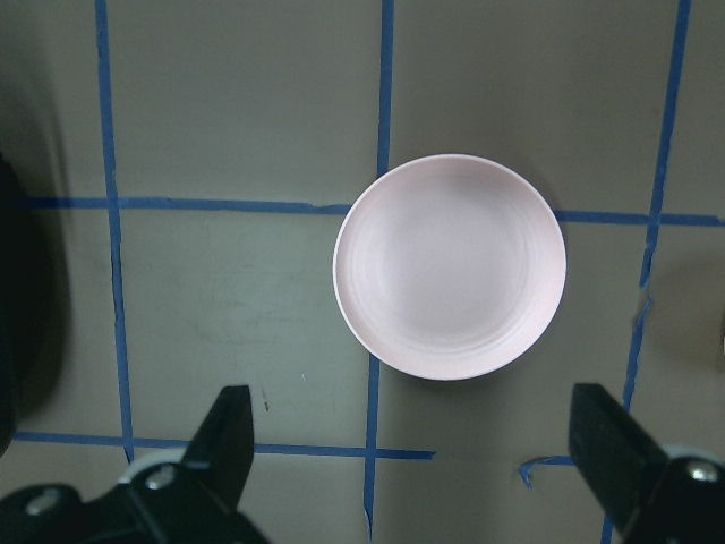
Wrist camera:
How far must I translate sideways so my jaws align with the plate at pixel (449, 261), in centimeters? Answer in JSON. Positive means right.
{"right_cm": 5.0}

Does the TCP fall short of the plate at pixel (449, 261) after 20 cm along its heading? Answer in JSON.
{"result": true}

